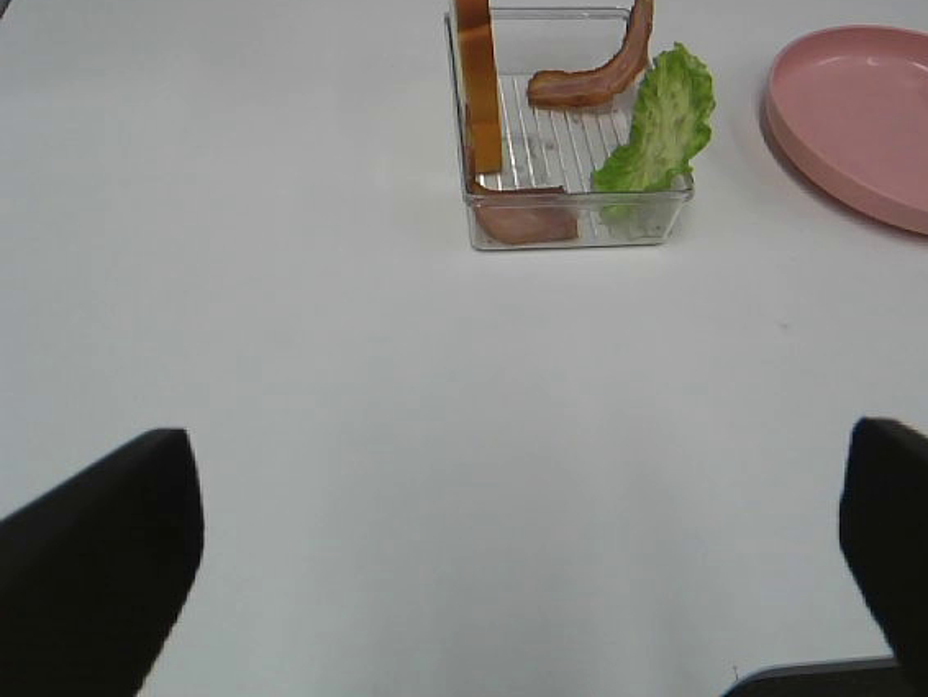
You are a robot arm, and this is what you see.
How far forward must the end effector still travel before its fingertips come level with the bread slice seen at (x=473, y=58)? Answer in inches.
about 14 inches

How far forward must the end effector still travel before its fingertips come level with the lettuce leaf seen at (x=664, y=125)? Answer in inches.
about 15 inches

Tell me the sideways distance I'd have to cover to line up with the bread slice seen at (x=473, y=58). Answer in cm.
2 centimeters left

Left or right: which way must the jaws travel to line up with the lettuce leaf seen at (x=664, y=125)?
right

